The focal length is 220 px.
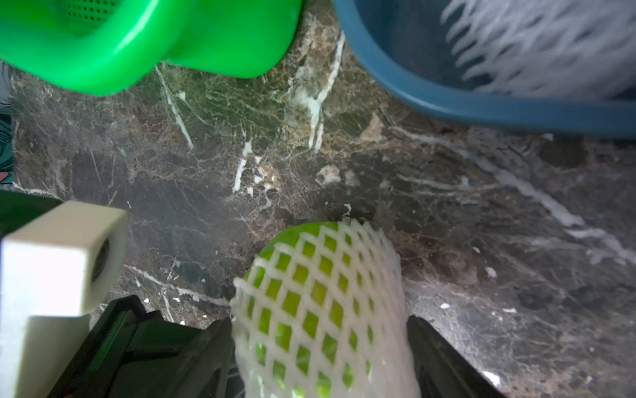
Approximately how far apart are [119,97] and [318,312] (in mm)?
271

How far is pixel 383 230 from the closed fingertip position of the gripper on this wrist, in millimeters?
66

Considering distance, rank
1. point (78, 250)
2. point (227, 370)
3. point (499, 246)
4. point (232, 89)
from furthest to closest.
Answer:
point (232, 89) → point (499, 246) → point (227, 370) → point (78, 250)

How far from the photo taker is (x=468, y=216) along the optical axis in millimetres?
117

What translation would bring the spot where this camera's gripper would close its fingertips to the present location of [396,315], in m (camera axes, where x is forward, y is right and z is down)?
(0.000, 0.034, -0.007)

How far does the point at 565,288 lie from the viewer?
0.105 metres

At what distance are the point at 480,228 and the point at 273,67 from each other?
0.154 m

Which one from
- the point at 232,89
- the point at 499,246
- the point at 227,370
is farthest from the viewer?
the point at 232,89

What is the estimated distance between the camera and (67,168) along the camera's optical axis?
27.1 cm

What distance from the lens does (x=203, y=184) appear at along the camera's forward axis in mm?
187

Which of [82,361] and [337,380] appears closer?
[337,380]

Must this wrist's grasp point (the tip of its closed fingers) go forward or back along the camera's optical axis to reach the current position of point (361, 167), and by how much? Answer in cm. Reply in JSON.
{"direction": "forward", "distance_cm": 4.0}

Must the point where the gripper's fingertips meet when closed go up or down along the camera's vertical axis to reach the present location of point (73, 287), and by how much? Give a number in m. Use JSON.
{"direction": "up", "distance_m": 0.026}

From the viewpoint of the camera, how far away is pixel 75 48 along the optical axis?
6.9 centimetres

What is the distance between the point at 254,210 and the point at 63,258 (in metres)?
0.106

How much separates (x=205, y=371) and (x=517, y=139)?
0.160 meters

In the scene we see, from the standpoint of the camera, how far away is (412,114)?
122 millimetres

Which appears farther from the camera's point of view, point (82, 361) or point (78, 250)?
point (82, 361)

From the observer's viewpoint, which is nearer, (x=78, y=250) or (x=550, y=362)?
(x=78, y=250)

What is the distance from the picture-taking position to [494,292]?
0.116 metres

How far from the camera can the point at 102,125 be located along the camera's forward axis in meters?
0.234

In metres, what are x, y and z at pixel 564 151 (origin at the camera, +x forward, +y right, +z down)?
(0.100, 0.112, -0.023)

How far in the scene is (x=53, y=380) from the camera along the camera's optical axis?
0.093m

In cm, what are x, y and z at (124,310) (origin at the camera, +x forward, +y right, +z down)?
(13.9, -12.0, 6.1)

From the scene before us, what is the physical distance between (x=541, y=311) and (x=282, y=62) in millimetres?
195

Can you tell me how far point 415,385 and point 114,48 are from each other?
0.141 metres

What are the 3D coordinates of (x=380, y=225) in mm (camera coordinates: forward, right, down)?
(135, 40, 12)
